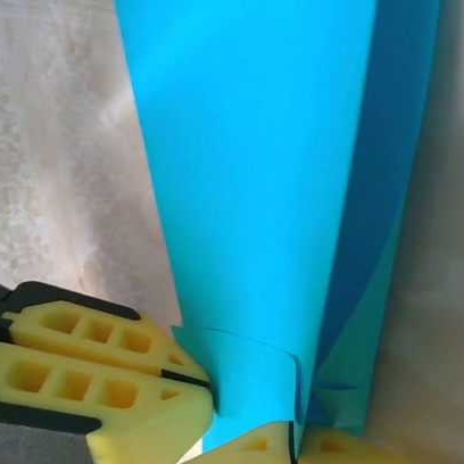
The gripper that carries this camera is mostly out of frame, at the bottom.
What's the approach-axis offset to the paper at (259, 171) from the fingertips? The paper at (259, 171): 0.03 m.
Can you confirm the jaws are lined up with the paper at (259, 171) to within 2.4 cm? no
